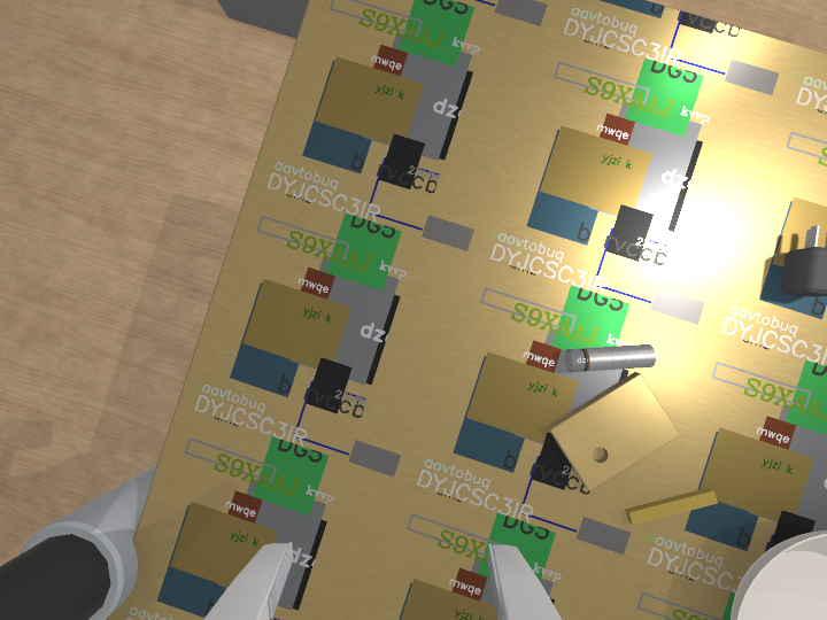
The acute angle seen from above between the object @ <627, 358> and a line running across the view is 4 deg.
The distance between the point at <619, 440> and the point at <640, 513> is 6 centimetres.
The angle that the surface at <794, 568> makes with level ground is 0 deg.
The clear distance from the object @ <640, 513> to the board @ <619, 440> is 3 centimetres.
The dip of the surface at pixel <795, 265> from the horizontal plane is 90 deg.
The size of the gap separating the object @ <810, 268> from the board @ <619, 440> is 13 centimetres.
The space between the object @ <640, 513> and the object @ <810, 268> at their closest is 17 centimetres.
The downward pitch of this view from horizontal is 88 deg.
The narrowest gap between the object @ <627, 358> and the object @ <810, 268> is 12 centimetres.
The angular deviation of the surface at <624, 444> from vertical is 90 deg.
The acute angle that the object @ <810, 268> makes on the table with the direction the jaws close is 82 deg.
